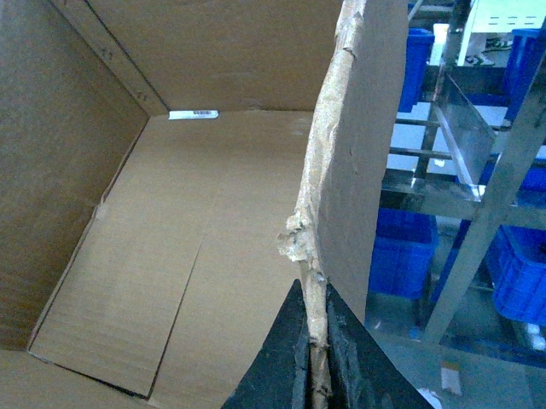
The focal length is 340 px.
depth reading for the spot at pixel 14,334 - 0.303 m
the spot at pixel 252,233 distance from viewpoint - 0.318 m
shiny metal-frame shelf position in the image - 486,196
